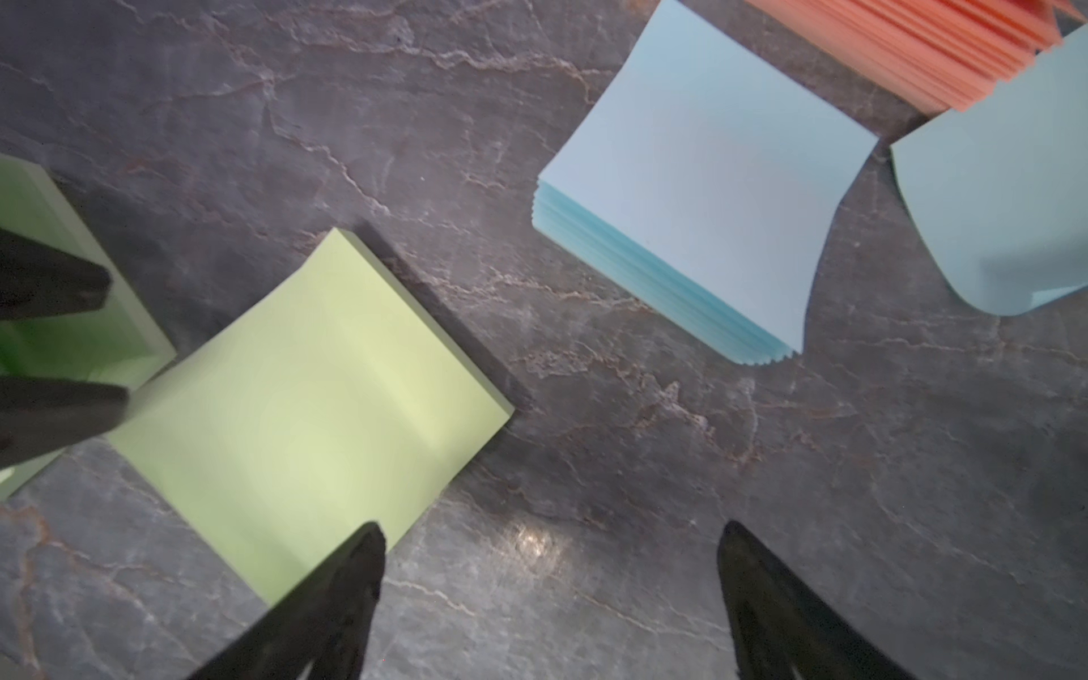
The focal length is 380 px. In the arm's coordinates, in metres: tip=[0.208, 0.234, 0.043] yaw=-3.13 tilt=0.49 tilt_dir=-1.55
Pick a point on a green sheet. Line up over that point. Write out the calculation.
Green sheet: at (311, 428)
Spot straight below the gripper: (550, 494)
Error right in the picture ≈ -0.074 m
Error up in the picture ≈ 0.023 m
Picture right, in the arm's axes = (cos(yaw), sin(yaw)) = (cos(-3.13), sin(-3.13)) = (-1.000, -0.012)
Picture up, in the arm's axes = (-sin(yaw), cos(yaw)) = (0.012, -1.000)
Move = error right * picture right + error up * picture up = -0.074 * (-1.000, -0.012) + 0.023 * (0.012, -1.000) = (0.074, -0.022) m
Goal = tip + move = (0.208, 0.234) + (0.074, -0.022) = (0.282, 0.212) m
Distance to move = sqrt(0.074^2 + (-0.022)^2) = 0.077 m
Lined up already (within 0.02 m)? 0.077 >= 0.02, so no
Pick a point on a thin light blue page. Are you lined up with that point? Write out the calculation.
Thin light blue page: at (712, 159)
Spot straight below the gripper: (550, 494)
Error right in the picture ≈ 0.049 m
Error up in the picture ≈ 0.100 m
Picture right, in the arm's axes = (cos(yaw), sin(yaw)) = (cos(-3.13), sin(-3.13)) = (-1.000, -0.012)
Picture up, in the arm's axes = (-sin(yaw), cos(yaw)) = (0.012, -1.000)
Move = error right * picture right + error up * picture up = 0.049 * (-1.000, -0.012) + 0.100 * (0.012, -1.000) = (-0.048, -0.101) m
Goal = tip + move = (0.208, 0.234) + (-0.048, -0.101) = (0.160, 0.133) m
Distance to move = sqrt((-0.048)^2 + (-0.101)^2) = 0.112 m
Lined up (within 0.02 m)? 0.112 >= 0.02, so no
